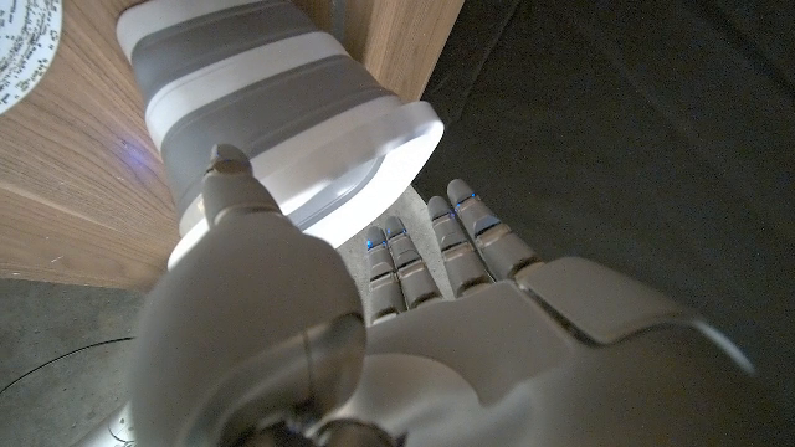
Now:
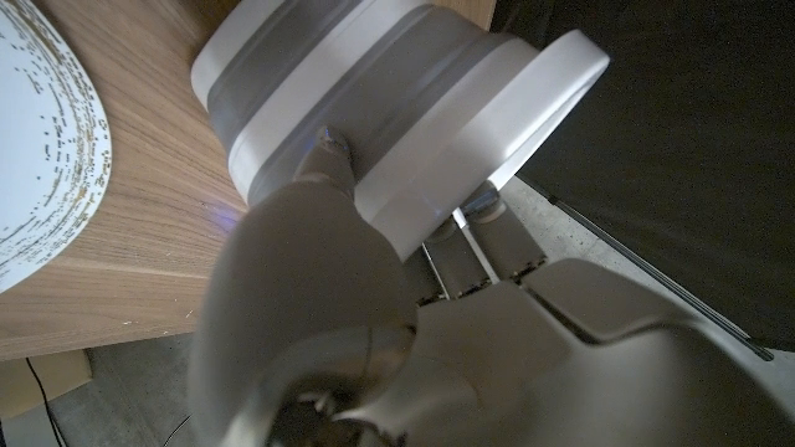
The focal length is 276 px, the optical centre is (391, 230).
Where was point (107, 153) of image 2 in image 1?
[45, 61]
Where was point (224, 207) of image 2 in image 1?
[144, 154]
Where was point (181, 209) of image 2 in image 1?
[97, 140]
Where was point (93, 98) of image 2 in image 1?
[56, 10]
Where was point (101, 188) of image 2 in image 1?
[21, 92]
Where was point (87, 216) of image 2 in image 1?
out of view
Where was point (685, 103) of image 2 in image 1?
[537, 184]
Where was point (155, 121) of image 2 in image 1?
[105, 49]
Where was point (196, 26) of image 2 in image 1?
out of view
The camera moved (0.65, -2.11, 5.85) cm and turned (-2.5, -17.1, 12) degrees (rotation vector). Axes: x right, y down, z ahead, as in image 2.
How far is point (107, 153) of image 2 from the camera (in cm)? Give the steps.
Match in image 1: (45, 61)
Lens distortion: small, but non-square pixels can throw off triangulation
Estimated depth ≈ 18.7 cm
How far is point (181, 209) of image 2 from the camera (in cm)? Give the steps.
Match in image 1: (97, 140)
Lens distortion: small
With the camera's turn undone = (97, 140) rotated by (2.5, 17.1, -12) degrees = (222, 191)
Shift in x = 222 − 181 = 41 px
Pixels from centre = 222 − 391 = -169 px
Depth = (focal length × move right − pixels from centre × move ahead) / shift = (276 × 0.65 − (-169) × 5.85) / 41 = (179.4 − (-988.65)) / 41 = 1168.05 / 41 = 28.5 cm
